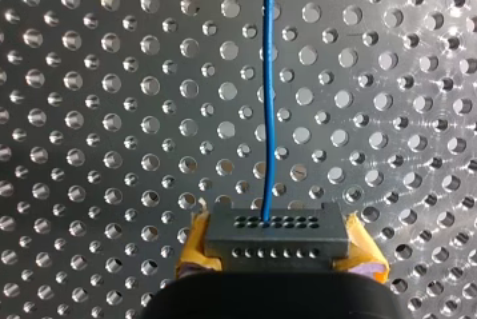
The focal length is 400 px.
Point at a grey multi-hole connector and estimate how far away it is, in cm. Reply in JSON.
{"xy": [297, 242], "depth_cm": 11.0}
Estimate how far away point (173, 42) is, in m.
0.20
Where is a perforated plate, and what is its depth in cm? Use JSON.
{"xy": [124, 106], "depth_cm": 21.1}
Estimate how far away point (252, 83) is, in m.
0.21
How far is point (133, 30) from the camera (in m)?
0.20
